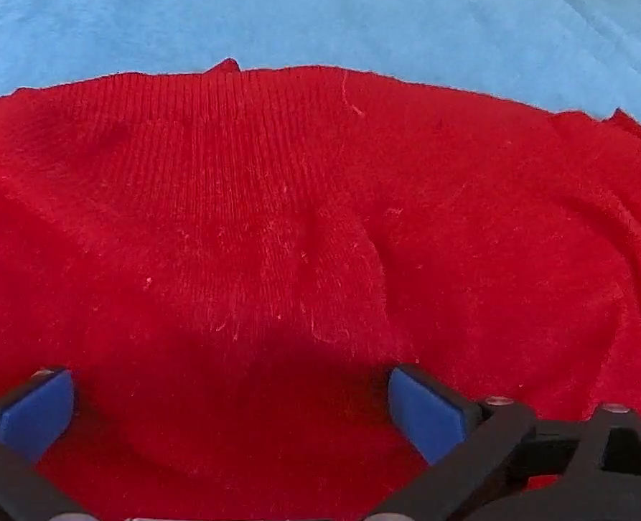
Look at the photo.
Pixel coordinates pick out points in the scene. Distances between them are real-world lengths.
Input: Distance, point (23, 276) to point (546, 57)?
Output: That's roughly 0.323 m.
Input: Depth to point (202, 88), please.
Output: 0.194 m or so.
Input: What is the distance between the camera and point (23, 276)?
Output: It's about 0.130 m away.
Input: Which one is more in the foreground, point (476, 367) or point (474, 214)?
Output: Point (476, 367) is closer to the camera.
Input: distance camera point (546, 57)
Output: About 0.310 m from the camera.
Input: How long would a straight line from point (202, 88) to point (474, 214) be?
Output: It comes to 0.111 m.
Input: Distance of point (241, 201) relative to point (395, 311)?
Output: Best guess: 0.056 m.
